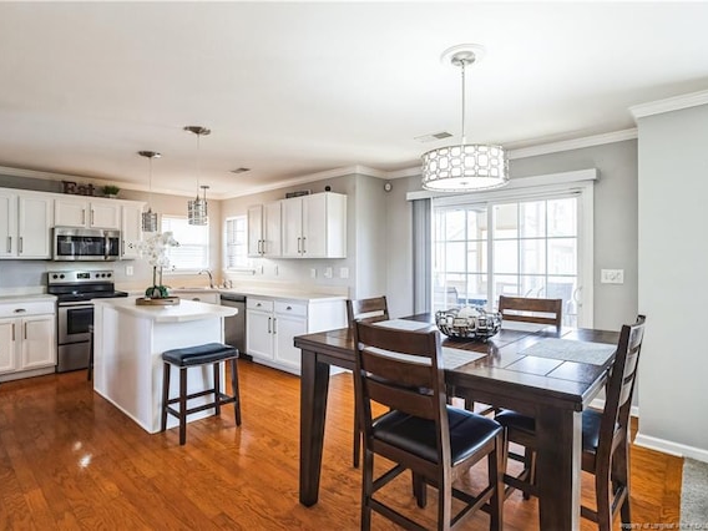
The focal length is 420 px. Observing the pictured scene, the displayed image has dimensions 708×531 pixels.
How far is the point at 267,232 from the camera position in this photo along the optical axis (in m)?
5.45

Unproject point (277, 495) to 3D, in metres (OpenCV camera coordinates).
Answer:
(-0.42, 1.25, 2.27)

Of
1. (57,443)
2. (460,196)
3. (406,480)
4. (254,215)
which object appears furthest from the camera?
(254,215)

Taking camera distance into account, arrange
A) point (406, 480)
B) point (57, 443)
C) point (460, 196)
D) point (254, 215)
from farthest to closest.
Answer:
point (254, 215) → point (460, 196) → point (57, 443) → point (406, 480)

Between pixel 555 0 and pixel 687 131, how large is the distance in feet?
5.50

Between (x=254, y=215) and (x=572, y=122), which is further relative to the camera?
(x=254, y=215)

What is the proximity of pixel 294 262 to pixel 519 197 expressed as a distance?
9.50 feet

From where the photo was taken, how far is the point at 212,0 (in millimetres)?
1708

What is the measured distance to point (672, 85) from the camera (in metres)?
2.51

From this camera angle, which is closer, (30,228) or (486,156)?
(486,156)

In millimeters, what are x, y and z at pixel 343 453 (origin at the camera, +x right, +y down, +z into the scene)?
(-70, 1252, 2781)

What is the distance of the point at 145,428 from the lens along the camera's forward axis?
3.12m

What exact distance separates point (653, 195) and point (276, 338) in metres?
3.71

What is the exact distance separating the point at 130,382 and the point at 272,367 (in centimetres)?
173

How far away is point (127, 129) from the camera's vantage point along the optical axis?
11.0 feet

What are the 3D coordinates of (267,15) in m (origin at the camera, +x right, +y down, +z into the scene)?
(-0.38, -1.08, 1.81)

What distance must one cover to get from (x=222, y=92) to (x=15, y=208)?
3.44 m

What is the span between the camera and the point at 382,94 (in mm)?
2658

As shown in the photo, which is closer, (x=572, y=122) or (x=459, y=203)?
(x=572, y=122)

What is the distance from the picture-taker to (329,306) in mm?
4582

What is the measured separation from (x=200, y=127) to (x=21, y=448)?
2587 millimetres

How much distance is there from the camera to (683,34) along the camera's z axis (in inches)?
76.8

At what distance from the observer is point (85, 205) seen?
16.4ft
